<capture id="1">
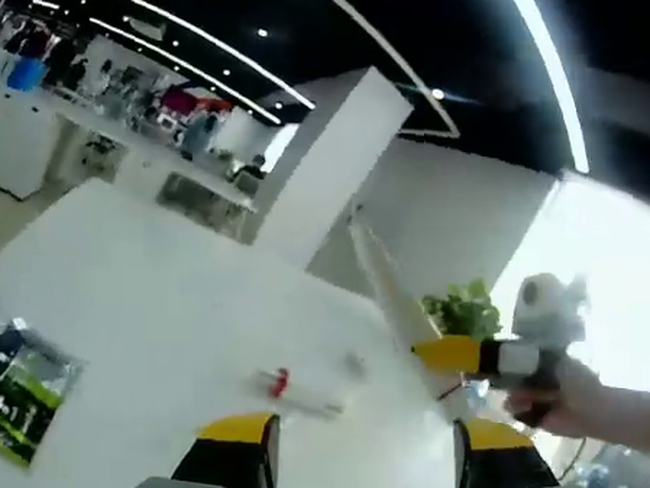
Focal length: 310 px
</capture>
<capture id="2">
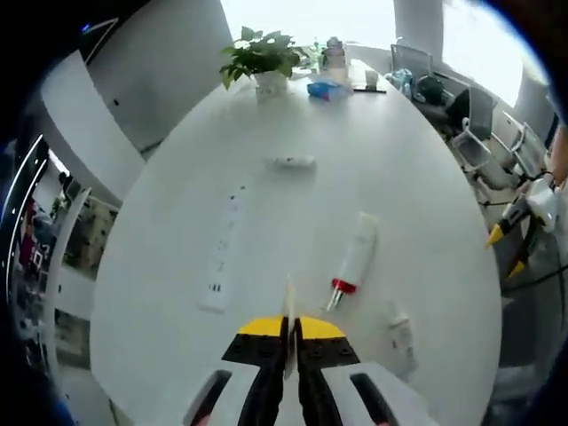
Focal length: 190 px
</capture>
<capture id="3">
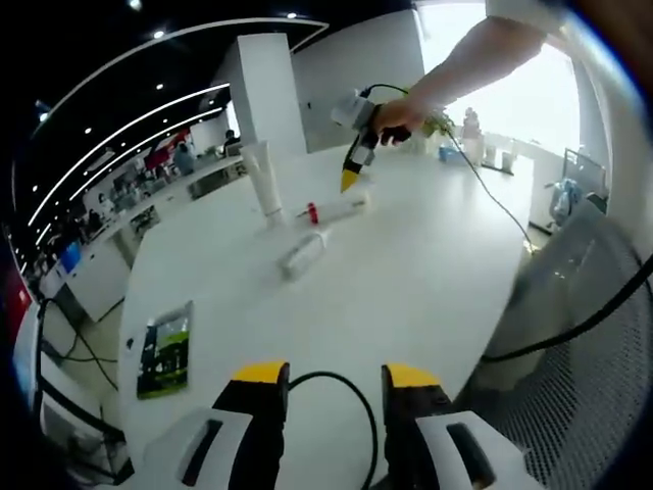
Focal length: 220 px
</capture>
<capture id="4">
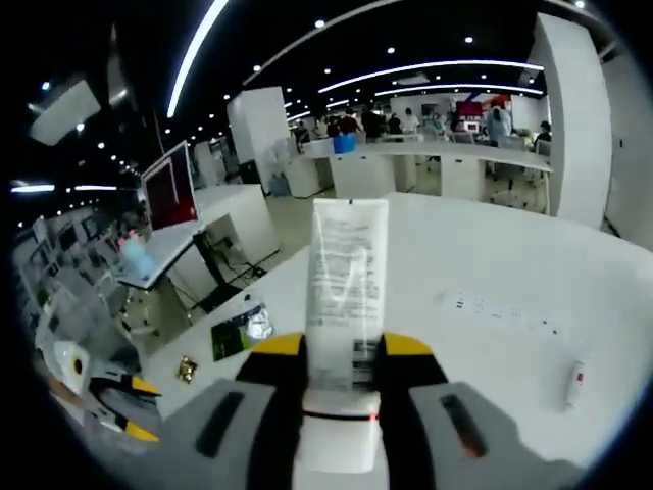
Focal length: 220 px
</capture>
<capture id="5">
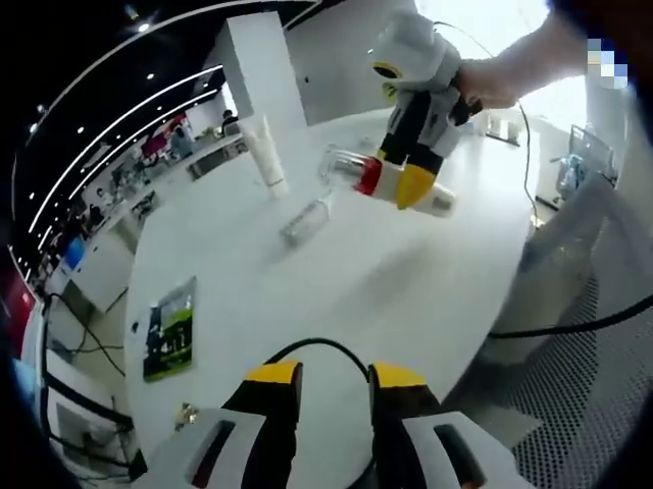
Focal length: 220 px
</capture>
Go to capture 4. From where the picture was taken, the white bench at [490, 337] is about 28 cm away.
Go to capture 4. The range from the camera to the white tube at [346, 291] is 11 cm.
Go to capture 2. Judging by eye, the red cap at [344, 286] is 25 cm from the camera.
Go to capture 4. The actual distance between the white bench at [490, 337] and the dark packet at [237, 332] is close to 50 cm.
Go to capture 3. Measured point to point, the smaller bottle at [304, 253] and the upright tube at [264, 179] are 19 cm apart.
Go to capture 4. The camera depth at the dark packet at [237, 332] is 40 cm.
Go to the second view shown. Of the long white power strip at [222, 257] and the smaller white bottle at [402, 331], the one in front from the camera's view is the smaller white bottle.
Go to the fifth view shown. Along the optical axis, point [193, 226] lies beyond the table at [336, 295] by 21 cm.
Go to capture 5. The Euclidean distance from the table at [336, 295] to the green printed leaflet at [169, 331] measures 25 cm.
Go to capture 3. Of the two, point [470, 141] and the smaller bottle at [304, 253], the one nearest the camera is the smaller bottle at [304, 253].
